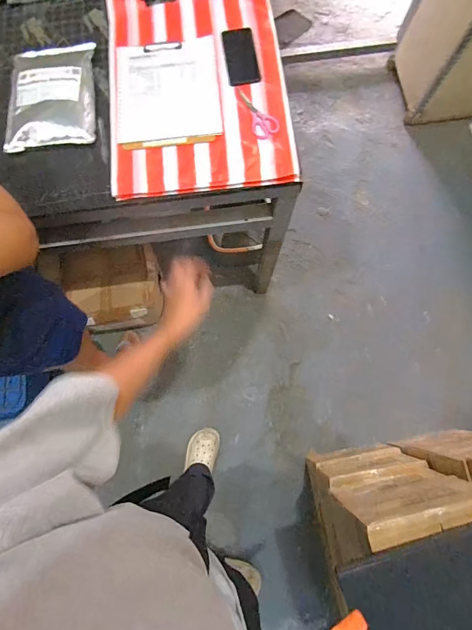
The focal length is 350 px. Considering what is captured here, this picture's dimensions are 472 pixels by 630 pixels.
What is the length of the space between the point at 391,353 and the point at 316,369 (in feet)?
1.028

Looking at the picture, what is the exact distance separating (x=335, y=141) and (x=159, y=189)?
1.386 meters

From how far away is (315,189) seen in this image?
1741mm

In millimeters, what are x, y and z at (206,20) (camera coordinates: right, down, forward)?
(-75, -738, 830)

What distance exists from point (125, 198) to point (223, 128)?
27.0 centimetres

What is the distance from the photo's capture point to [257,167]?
73.3cm

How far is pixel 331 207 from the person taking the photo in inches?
67.98

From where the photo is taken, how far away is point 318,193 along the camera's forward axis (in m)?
1.742

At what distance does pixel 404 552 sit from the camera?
76.4 cm

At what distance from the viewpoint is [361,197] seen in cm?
167.8

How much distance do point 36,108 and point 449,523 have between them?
126.2 cm

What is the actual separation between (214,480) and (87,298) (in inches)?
33.32

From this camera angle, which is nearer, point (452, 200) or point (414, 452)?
point (414, 452)

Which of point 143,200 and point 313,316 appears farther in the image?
point 313,316

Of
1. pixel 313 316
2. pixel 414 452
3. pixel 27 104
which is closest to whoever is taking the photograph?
pixel 27 104

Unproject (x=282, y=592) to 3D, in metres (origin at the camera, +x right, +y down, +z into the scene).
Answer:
(0.156, 0.954, 1.268)

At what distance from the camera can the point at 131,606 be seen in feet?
0.836

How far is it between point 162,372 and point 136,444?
29.1 cm

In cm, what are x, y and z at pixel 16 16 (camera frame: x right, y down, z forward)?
(-57.8, -78.6, 85.0)

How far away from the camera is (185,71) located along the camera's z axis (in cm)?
80.3

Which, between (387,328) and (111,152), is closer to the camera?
(111,152)

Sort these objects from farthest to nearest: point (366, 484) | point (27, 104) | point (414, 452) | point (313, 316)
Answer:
point (313, 316)
point (414, 452)
point (366, 484)
point (27, 104)

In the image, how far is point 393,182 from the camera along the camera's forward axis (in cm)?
165.8
